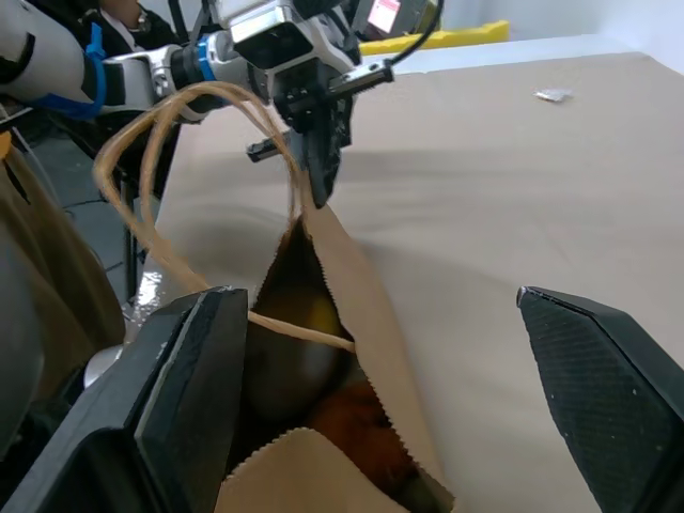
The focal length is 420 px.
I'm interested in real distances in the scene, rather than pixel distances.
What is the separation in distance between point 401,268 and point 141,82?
290 mm

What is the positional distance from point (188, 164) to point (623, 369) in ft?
1.683

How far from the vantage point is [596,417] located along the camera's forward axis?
7.2 centimetres

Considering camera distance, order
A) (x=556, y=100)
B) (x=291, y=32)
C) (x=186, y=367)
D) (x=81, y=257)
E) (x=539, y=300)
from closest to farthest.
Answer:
(x=186, y=367) < (x=539, y=300) < (x=291, y=32) < (x=556, y=100) < (x=81, y=257)

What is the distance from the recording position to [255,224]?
0.405 meters

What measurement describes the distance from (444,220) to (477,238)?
0.037m

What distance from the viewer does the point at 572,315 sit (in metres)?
0.078

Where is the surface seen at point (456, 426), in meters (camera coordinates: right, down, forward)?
(0.066, 0.095, 0.232)

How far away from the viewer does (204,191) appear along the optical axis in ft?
1.508

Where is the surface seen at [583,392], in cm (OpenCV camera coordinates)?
(4.5, 2.5, 7.6)

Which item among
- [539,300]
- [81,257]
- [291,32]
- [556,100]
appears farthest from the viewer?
[81,257]

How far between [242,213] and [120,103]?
14.6 cm

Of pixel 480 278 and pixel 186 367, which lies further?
pixel 480 278

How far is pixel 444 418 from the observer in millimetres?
238

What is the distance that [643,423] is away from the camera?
6.1 cm

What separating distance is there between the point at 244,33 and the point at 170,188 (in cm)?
27.9

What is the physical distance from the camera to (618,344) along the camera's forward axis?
0.068 meters

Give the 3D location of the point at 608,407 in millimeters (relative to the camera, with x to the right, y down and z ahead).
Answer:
(45, 25, 69)

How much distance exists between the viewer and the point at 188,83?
0.382m

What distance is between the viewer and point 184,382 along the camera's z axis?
6.3 centimetres

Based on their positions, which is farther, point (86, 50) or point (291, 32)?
point (86, 50)

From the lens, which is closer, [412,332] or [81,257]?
[412,332]

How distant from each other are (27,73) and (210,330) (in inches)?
13.58
